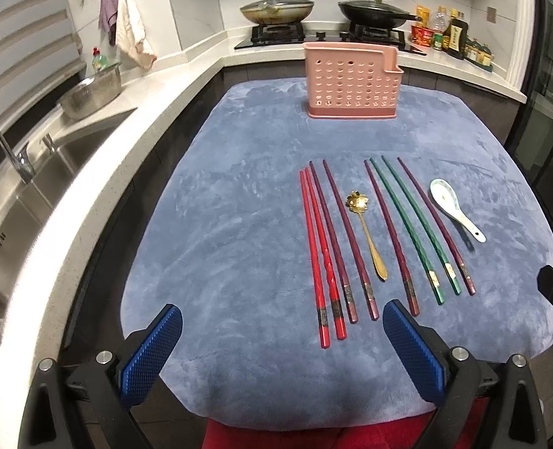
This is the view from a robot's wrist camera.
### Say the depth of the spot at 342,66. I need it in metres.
About 0.354 metres.

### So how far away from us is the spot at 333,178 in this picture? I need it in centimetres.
I'd say 33.9 centimetres.

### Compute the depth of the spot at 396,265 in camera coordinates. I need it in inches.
Roughly 9.8 inches.

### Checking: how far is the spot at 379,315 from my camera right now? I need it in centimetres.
Maybe 21.6 centimetres.

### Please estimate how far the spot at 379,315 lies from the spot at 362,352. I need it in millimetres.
The distance is about 40 millimetres.

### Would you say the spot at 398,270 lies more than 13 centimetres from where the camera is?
yes

